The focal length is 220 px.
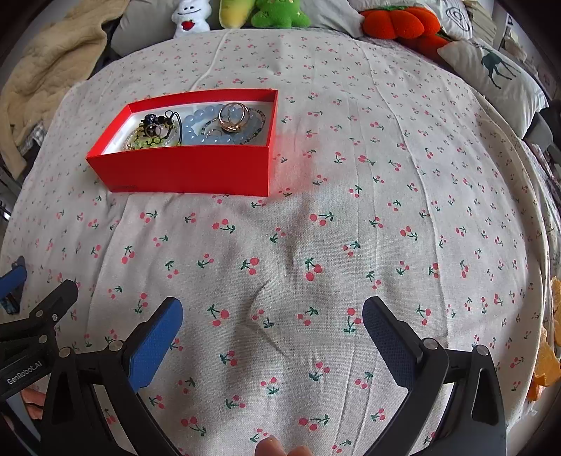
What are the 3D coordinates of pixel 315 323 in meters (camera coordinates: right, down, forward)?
(0.027, 0.057, 0.131)

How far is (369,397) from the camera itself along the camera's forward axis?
10.4 cm

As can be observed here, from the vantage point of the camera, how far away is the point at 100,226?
169mm

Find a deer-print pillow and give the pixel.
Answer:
(491, 73)

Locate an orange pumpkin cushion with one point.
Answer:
(400, 21)

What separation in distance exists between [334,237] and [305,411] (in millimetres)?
128

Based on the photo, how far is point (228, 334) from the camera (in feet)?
0.428

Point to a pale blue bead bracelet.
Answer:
(199,122)

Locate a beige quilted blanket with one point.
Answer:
(52,70)

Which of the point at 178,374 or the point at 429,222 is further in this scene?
the point at 429,222

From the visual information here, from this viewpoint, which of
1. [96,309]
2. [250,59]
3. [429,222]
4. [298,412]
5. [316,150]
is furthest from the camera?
[250,59]

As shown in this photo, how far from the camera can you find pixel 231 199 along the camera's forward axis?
0.180m

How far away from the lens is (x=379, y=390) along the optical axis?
0.105 meters

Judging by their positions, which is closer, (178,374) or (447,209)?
(178,374)

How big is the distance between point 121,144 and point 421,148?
350 millimetres

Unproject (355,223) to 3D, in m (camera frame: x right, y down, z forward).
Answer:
(0.065, -0.011, 0.166)

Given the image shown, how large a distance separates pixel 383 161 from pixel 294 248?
0.138 meters

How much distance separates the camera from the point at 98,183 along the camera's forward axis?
0.616 ft

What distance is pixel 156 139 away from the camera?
16.3 cm

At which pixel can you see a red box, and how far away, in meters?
(189, 168), 0.156 meters

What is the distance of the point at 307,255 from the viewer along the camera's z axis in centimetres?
15.7

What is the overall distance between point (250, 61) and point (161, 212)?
319 mm
